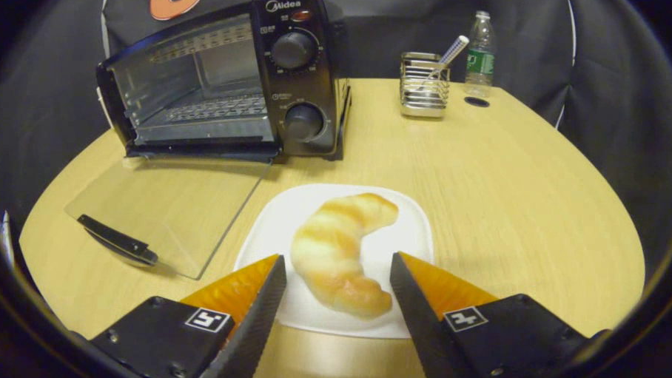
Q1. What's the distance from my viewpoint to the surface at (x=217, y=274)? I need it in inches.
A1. Approx. 6 inches.

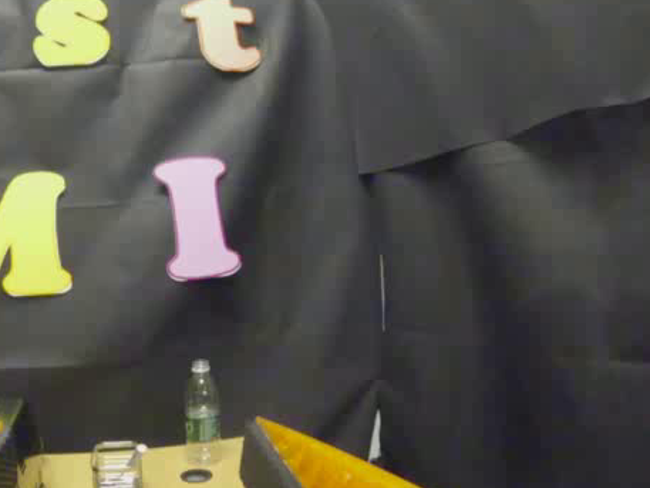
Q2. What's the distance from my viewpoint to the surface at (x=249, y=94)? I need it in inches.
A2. Approx. 44 inches.

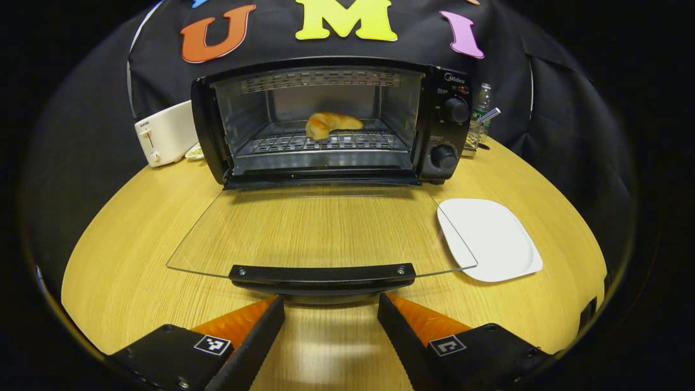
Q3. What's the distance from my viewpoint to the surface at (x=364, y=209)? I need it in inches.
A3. Approx. 10 inches.

